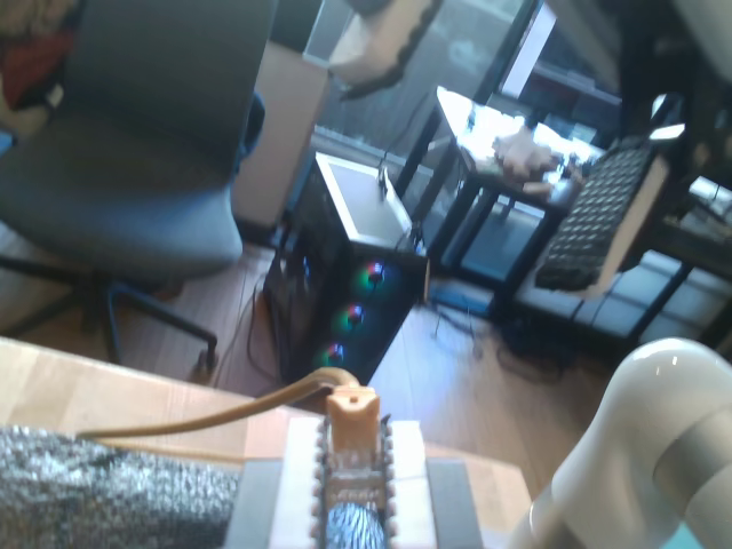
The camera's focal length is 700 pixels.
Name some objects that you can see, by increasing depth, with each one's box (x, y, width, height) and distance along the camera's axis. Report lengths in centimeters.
1. silver foil sheet: [0, 427, 238, 122]; 48.3 cm
2. gray office chair: [0, 0, 273, 368]; 149.3 cm
3. black computer tower: [264, 153, 164, 231]; 169.1 cm
4. black desk: [396, 88, 184, 228]; 192.0 cm

